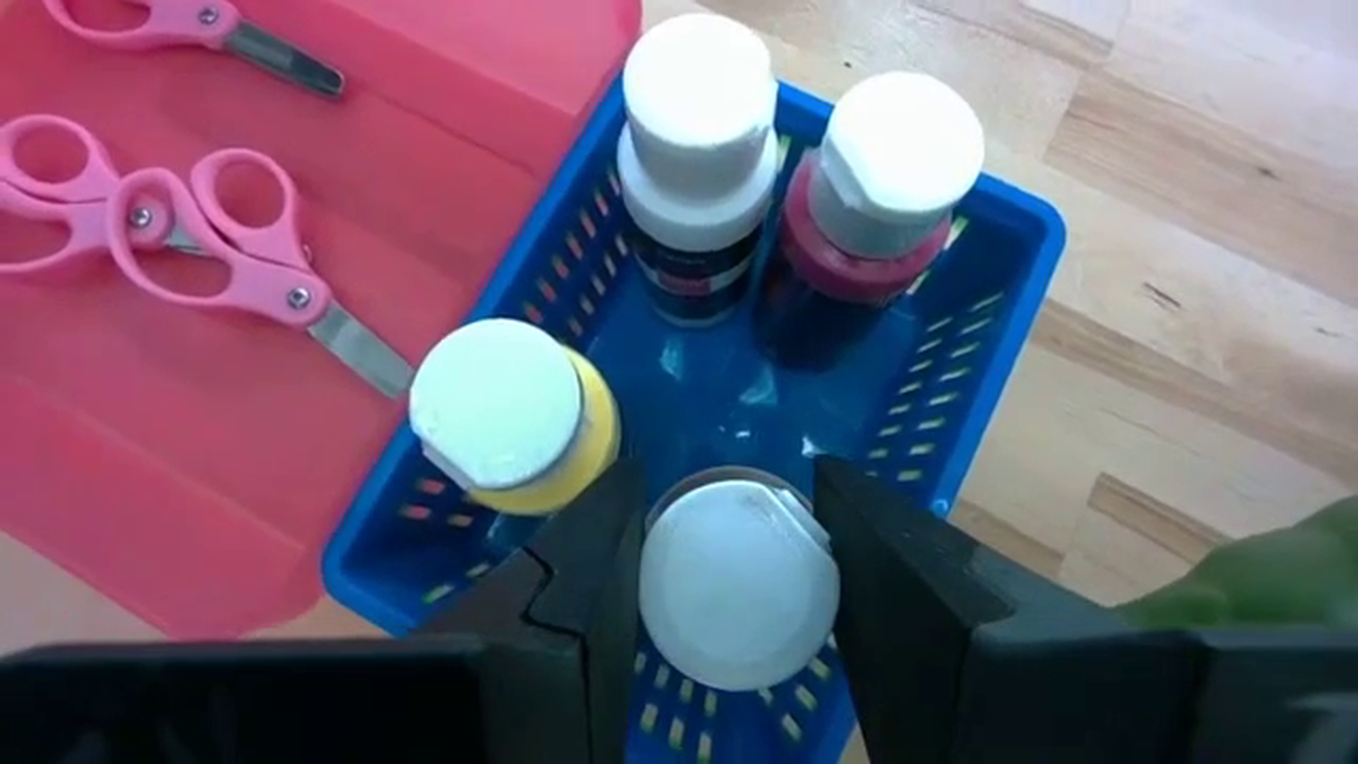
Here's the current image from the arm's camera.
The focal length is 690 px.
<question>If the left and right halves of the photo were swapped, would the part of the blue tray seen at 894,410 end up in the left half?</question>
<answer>yes</answer>
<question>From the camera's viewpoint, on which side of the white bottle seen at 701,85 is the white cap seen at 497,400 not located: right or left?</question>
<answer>right</answer>
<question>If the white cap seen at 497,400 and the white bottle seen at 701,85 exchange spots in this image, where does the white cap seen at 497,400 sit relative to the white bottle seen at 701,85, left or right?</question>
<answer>right</answer>
